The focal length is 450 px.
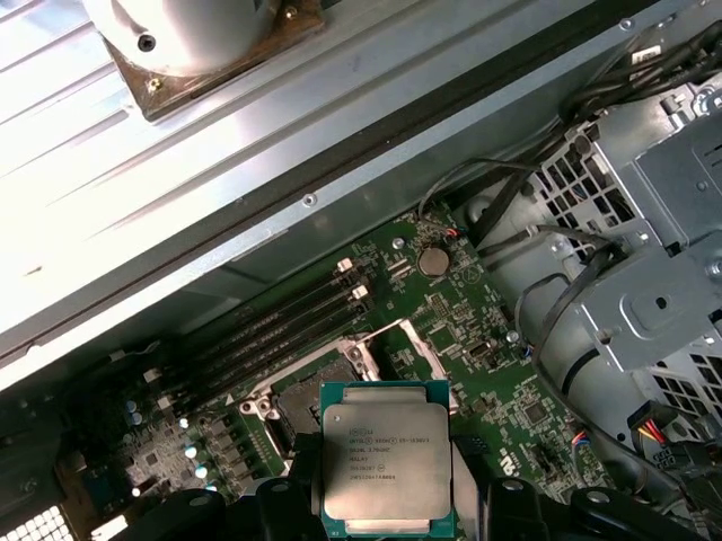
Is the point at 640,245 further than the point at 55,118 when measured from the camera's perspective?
No

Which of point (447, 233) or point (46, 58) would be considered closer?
point (447, 233)

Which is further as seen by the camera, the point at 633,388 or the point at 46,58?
the point at 46,58

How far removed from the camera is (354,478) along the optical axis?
0.144m

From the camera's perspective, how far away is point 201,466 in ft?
0.970

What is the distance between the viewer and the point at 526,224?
32.8 cm

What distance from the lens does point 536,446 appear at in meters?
0.297

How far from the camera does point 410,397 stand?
15.5cm

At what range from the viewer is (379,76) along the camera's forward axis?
1.083 feet

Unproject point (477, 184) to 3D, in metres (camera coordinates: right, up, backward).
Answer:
(0.086, 0.067, -0.327)

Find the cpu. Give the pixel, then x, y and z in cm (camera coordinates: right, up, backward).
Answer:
(387, 457), at (0.9, -5.9, -14.5)

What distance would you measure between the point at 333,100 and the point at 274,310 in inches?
6.32

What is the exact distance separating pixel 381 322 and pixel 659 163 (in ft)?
0.607

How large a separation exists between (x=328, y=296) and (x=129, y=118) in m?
0.205

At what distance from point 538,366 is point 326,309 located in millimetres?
145

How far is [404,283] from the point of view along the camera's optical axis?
31.0 centimetres

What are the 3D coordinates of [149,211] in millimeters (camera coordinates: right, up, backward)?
(-157, 48, -330)

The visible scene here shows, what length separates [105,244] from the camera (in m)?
0.330
